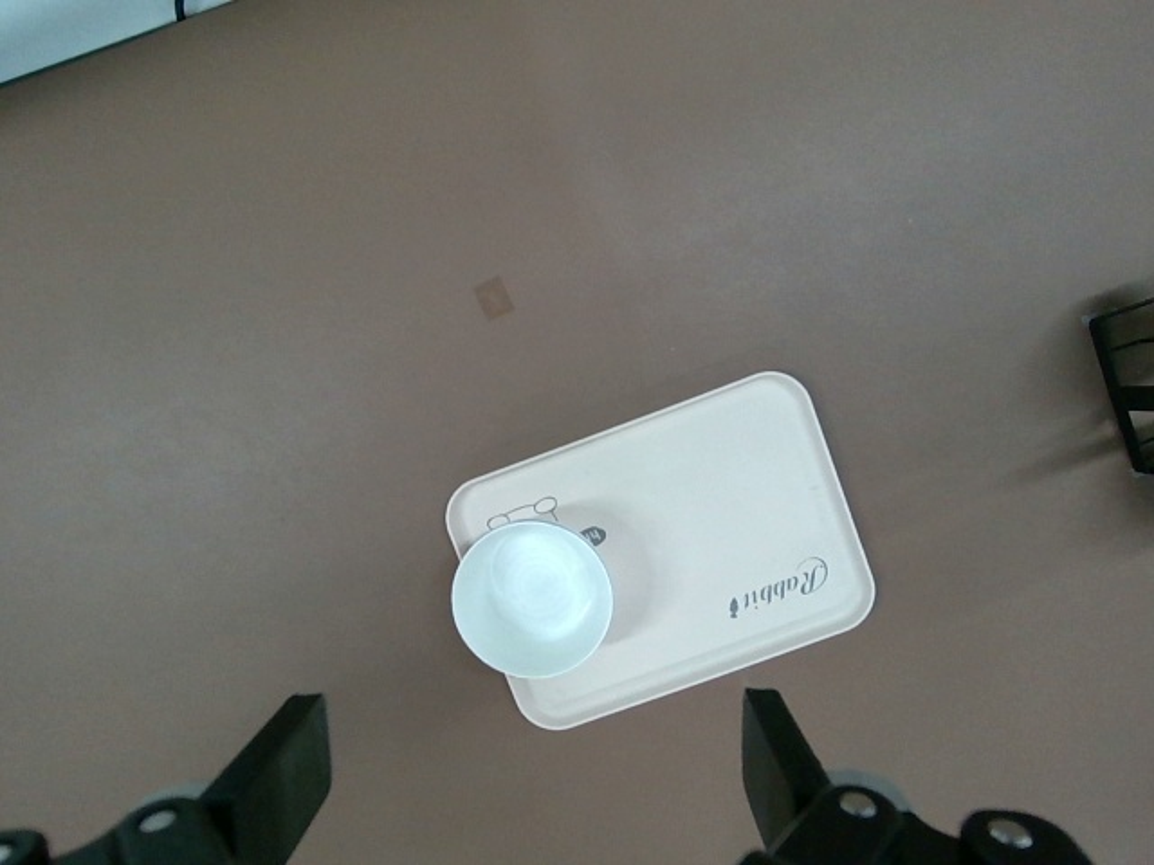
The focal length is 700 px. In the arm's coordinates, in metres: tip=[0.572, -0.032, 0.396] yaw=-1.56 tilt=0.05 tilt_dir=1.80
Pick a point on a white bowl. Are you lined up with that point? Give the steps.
White bowl: at (531, 584)
Where the gripper would land: (592, 468)
Offset right in the image ≈ -0.050 m
Offset up in the image ≈ -0.088 m
Image right, in the arm's axes = (cos(yaw), sin(yaw)) = (cos(-1.56), sin(-1.56)) = (0.011, -1.000)
Image up, in the arm's axes = (-sin(yaw), cos(yaw)) = (1.000, 0.011)
Move = offset right * image right + offset up * image up = -0.050 * (0.011, -1.000) + (-0.088) * (1.000, 0.011) = (-0.089, 0.049) m
New position = tip + move = (0.572, -0.032) + (-0.089, 0.049) = (0.483, 0.017) m
Distance to move = sqrt((-0.089)^2 + 0.049^2) = 0.102 m
Lined up (within 0.02 m)? 0.102 >= 0.02, so no
